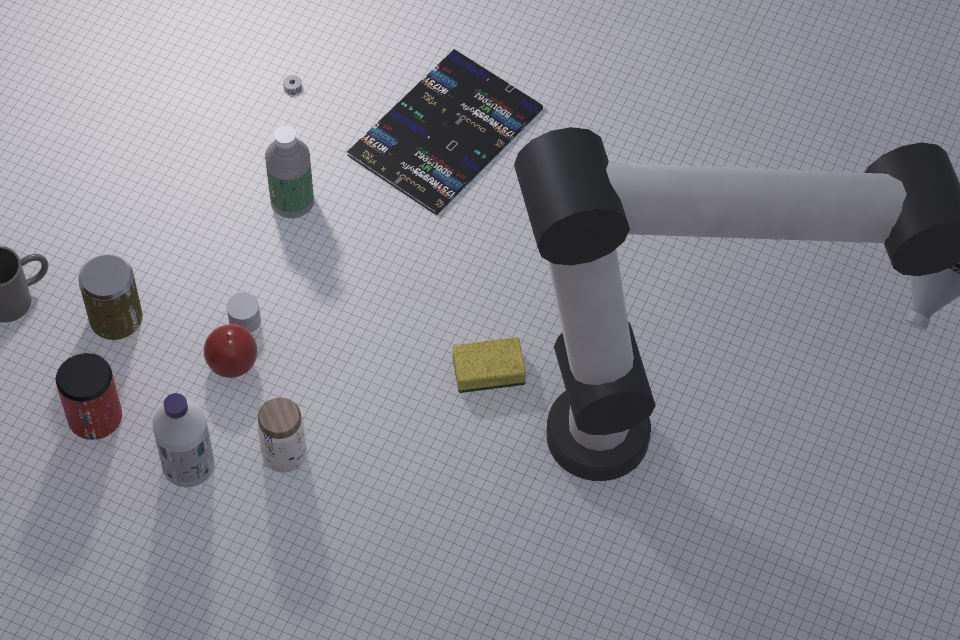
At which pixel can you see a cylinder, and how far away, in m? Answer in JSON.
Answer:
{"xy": [244, 311], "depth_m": 3.033}

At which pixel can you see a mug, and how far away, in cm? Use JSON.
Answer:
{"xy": [17, 283], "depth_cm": 301.2}

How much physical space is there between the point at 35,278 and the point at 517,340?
67.8cm

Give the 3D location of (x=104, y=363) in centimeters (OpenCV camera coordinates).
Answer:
(-49.4, 5.7, 290.3)

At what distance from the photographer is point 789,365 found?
3.038 metres

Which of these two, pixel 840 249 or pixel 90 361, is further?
pixel 840 249

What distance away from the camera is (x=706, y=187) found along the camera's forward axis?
2.473 metres

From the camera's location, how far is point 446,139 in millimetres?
3229

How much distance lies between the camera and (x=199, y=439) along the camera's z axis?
284.6 centimetres

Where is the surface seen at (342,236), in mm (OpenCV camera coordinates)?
(-196, -119, 3147)

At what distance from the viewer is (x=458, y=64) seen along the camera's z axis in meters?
3.304

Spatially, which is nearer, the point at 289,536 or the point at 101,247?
the point at 289,536

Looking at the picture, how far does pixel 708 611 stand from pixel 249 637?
1.932 feet

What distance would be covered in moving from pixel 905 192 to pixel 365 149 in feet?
3.151

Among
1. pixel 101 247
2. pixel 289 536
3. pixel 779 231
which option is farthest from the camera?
pixel 101 247

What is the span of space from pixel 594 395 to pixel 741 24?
2.763 feet

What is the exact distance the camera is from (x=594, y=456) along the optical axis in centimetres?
291.9

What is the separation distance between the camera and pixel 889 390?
3018mm

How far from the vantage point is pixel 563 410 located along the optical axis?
9.700 ft
